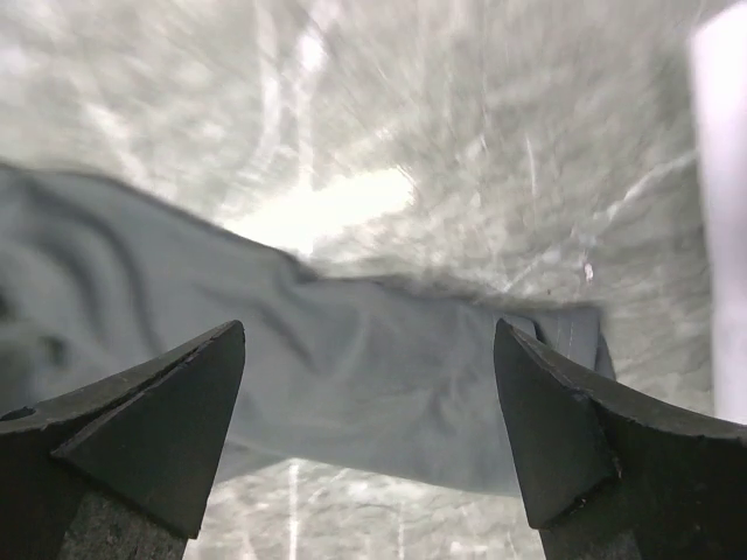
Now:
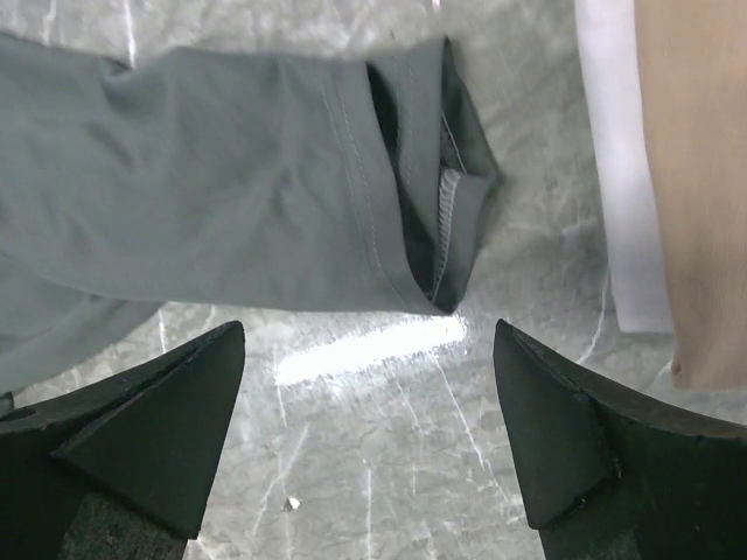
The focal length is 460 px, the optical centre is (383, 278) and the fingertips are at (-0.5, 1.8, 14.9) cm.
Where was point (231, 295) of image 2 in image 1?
[380, 467]
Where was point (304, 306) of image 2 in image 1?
[444, 483]
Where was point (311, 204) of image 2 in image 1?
[465, 411]
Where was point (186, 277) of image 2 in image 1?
[343, 449]
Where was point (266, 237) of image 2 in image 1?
[421, 430]
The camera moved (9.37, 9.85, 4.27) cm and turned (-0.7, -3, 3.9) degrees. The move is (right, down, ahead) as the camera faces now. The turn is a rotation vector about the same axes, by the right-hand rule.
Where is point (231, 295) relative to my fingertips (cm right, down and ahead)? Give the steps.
Same point in image 1: (380, 467)
Lens distortion: small
With the camera's turn undone = (380, 467) rotated by (0.7, 3, -3.9) degrees = (417, 460)
Parallax in x = 417 − 231 = 186 px
Pixels from centre = 417 − 383 = 34 px
Depth = (focal length × move right − pixels from centre × move ahead) ÷ parallax = (460 × 9.37 − 34 × 4.27) ÷ 186 = (4310.2 − 145.18) ÷ 186 = 4165.02 ÷ 186 = 22.4 cm
Right of the camera = (x − centre x) × depth ÷ focal length = (231 − 383) × 22.4 ÷ 460 = -7.4 cm
Down from the camera = (y − centre y) × depth ÷ focal length = (295 − 278) × 22.4 ÷ 460 = 0.8 cm
Offset = (right, down, depth) − fingertips = (-7.4, 0.8, 22.4) − (-0.5, 1.8, 14.9) = (-6.9, -1.0, 7.5) cm
Between the fingers? no
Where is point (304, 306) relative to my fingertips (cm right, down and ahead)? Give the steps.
Same point in image 1: (444, 483)
Lens distortion: small
With the camera's turn undone = (444, 483) rotated by (0.7, 3, -3.9) degrees = (482, 473)
Parallax in x = 482 − 304 = 178 px
Pixels from centre = 482 − 383 = 99 px
Depth = (focal length × move right − pixels from centre × move ahead) ÷ parallax = (460 × 9.37 − 99 × 4.27) ÷ 178 = (4310.2 − 422.73) ÷ 178 = 3887.47 ÷ 178 = 21.8 cm
Right of the camera = (x − centre x) × depth ÷ focal length = (304 − 383) × 21.8 ÷ 460 = -3.7 cm
Down from the camera = (y − centre y) × depth ÷ focal length = (306 − 278) × 21.8 ÷ 460 = 1.3 cm
Offset = (right, down, depth) − fingertips = (-3.7, 1.3, 21.8) − (-0.5, 1.8, 14.9) = (-3.2, -0.5, 6.9) cm
Between the fingers? no
